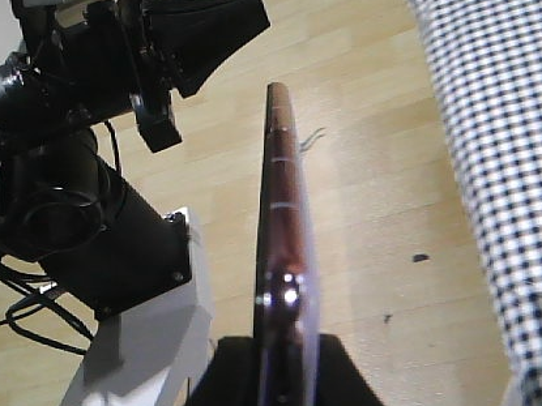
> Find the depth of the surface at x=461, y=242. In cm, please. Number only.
136.3
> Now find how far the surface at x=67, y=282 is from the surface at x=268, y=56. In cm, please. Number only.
165.0
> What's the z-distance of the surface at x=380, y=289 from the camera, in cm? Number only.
137.6
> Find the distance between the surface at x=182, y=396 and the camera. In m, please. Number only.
0.497
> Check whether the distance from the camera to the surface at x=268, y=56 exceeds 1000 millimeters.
yep
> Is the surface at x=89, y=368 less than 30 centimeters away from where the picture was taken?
nope
